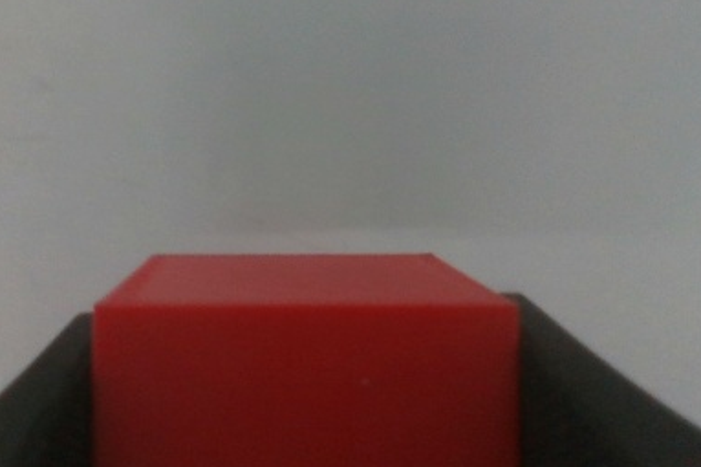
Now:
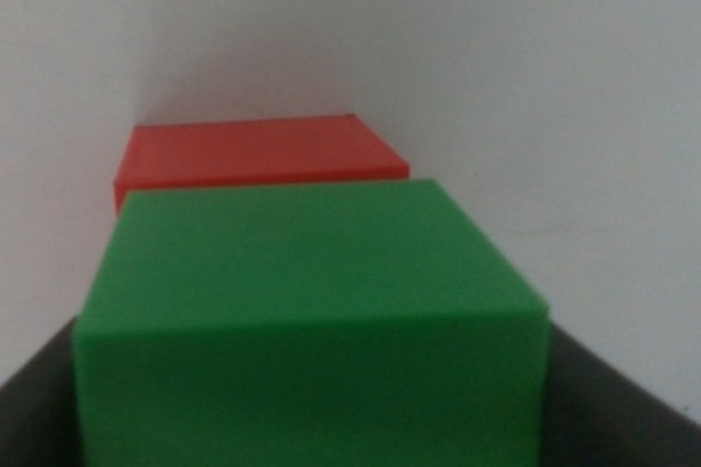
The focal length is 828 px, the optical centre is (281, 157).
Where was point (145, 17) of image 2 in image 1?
[229, 156]
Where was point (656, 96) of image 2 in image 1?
[694, 259]
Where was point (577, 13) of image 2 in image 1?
[617, 178]
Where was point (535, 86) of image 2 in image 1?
[580, 243]
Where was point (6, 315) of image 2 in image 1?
hidden
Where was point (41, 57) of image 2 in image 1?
[134, 186]
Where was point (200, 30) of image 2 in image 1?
[276, 171]
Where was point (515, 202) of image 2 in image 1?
hidden
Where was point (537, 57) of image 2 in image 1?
[581, 216]
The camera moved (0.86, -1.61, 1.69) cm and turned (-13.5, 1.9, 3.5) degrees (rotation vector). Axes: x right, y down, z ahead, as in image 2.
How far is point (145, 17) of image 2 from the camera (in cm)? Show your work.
Match in image 1: (229, 156)
Lens distortion: small
Without the rotation = (229, 156) rotated by (13.5, -1.9, -3.5) degrees = (193, -39)
Parallax in y = -39 − 17 = -56 px
Pixels from centre = -39 − 157 = -196 px
Depth = (focal length × move down − pixels from centre × move ahead) / parallax = (828 × (-1.61) − (-196) × 1.69) / (-56) = (-1333.08 − (-331.24)) / (-56) = -1001.84 / (-56) = 17.9 cm
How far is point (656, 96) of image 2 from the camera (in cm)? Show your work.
Match in image 1: (694, 259)
Lens distortion: small
Without the rotation = (694, 259) rotated by (13.5, -1.9, -3.5) degrees = (661, 39)
Parallax in y = 39 − 96 = -57 px
Pixels from centre = 39 − 157 = -118 px
Depth = (focal length × move down − pixels from centre × move ahead) / parallax = (828 × (-1.61) − (-118) × 1.69) / (-57) = (-1333.08 − (-199.42)) / (-57) = -1133.66 / (-57) = 19.9 cm
